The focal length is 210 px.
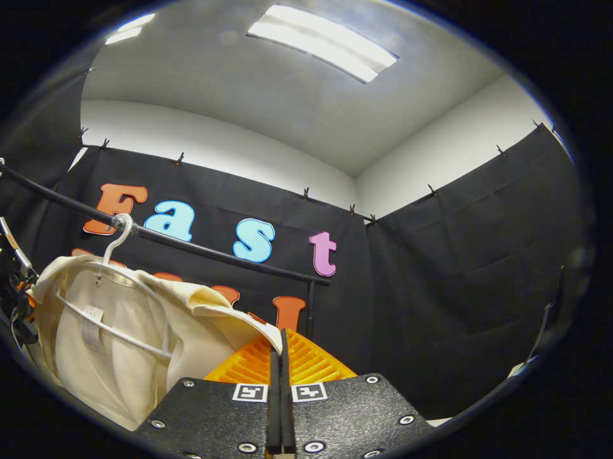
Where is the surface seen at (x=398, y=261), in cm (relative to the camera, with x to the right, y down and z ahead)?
(61.1, 22.7, 123.1)

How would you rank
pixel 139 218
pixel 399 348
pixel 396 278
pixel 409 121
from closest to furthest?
1. pixel 139 218
2. pixel 399 348
3. pixel 396 278
4. pixel 409 121

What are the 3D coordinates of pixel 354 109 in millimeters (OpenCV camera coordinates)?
(483, -1241, 1538)

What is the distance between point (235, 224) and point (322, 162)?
5.669 ft

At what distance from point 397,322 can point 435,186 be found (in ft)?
3.865

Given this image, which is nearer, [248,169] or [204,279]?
[204,279]

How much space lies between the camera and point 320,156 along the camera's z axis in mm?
2217

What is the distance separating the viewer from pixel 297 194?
1.272 metres

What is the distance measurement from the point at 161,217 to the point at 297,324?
86.7cm

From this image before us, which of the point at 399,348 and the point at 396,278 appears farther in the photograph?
the point at 396,278

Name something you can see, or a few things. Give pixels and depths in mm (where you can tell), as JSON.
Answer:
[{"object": "cream garment", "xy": [121, 344]}, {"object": "rail", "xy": [198, 248], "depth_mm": 302}]

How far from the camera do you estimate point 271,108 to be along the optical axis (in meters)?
1.623

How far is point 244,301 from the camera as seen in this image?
818 millimetres

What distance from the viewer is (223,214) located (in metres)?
0.944

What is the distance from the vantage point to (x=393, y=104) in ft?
4.560

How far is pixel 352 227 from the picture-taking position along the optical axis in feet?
4.526

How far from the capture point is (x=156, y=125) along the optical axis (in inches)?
51.06

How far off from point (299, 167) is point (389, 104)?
1217 mm
